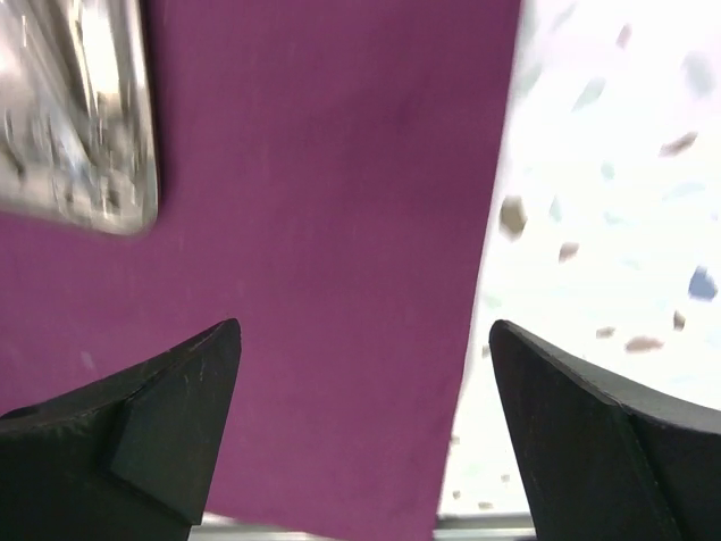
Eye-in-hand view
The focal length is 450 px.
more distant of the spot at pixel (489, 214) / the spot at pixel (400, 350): spot at pixel (400, 350)
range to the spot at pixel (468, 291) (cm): 24.6
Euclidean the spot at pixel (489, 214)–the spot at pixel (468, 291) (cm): 4.7
